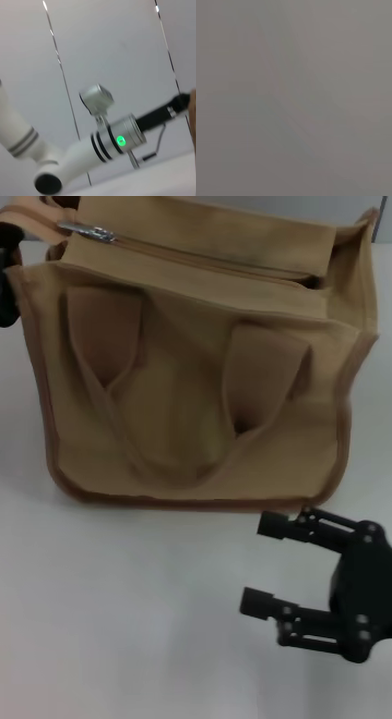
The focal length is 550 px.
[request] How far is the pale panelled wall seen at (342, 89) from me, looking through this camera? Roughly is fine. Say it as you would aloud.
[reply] forty-five centimetres
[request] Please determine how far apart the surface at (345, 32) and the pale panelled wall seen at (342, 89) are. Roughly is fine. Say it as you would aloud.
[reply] five centimetres
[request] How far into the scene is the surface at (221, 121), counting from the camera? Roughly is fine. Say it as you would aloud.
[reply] forty centimetres
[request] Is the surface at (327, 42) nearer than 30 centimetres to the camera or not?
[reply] no
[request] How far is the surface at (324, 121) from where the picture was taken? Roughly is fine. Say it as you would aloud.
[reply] forty-four centimetres
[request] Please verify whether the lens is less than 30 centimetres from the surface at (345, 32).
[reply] no
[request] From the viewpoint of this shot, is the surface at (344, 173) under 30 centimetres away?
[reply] no
